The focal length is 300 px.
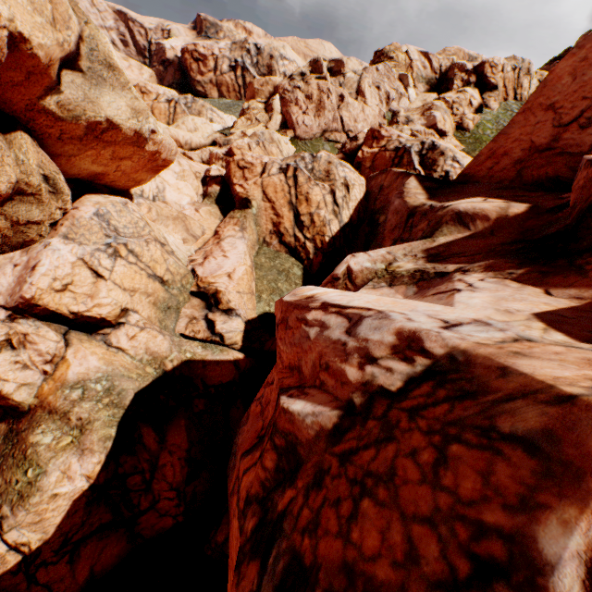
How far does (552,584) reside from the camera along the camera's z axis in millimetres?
2021

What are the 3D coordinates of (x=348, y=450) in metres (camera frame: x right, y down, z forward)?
(0.83, 2.45, 4.68)

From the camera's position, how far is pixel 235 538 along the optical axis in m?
6.26

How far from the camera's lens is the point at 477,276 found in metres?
10.3

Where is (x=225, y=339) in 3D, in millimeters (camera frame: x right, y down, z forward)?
(-3889, 2414, 16266)

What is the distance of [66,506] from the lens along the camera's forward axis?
380 inches

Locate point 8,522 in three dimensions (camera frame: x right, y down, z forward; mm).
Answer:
(-9051, 7127, 9328)

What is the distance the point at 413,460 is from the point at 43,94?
15911 millimetres

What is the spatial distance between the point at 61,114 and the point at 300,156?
54.9ft

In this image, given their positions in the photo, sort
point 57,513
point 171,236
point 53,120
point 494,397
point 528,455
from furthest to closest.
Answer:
1. point 171,236
2. point 53,120
3. point 57,513
4. point 494,397
5. point 528,455

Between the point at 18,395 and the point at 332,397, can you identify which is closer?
the point at 332,397

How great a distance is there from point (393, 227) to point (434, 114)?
29349mm

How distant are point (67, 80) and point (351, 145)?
27.4 m

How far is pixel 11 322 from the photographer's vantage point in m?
11.3

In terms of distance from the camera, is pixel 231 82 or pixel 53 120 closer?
pixel 53 120

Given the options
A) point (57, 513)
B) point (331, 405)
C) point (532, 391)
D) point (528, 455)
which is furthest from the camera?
point (57, 513)

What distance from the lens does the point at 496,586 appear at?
219 centimetres

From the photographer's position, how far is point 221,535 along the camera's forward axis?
10.1 metres

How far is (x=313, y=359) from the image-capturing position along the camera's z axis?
6.88 meters

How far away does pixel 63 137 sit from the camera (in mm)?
12617

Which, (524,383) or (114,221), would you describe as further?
(114,221)

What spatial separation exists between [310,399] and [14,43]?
44.4 feet

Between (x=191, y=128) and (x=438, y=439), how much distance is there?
38609 millimetres
